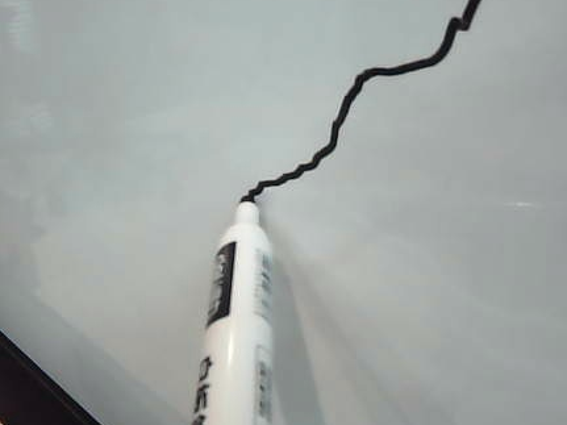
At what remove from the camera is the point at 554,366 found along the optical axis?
13.3 cm

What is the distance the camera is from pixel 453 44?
0.125 m

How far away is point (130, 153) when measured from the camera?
0.728 ft

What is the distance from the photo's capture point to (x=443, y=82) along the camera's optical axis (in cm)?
12.9

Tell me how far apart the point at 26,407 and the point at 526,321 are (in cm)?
33.1

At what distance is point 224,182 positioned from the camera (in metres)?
0.190

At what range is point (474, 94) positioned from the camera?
125mm

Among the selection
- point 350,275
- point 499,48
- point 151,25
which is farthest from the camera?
point 151,25

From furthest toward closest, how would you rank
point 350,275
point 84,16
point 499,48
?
point 84,16, point 350,275, point 499,48

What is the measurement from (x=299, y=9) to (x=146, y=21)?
63mm

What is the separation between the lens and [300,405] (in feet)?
0.664

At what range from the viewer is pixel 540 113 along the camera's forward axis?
4.64 inches

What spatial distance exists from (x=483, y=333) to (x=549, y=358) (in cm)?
1.5

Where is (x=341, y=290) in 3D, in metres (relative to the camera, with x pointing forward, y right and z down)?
(0.170, 0.017, 0.022)

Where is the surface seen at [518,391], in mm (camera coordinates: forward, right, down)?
(141, 56, 42)

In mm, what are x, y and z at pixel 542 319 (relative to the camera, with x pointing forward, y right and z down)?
(131, 57, 23)

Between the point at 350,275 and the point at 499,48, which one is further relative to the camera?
the point at 350,275

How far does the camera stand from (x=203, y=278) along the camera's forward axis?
217mm

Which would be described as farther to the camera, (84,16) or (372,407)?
(84,16)

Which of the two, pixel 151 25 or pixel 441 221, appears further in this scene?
pixel 151 25

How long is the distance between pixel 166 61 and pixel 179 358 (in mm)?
124

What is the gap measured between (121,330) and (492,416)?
0.605 ft

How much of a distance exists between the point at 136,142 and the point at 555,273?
5.84 inches
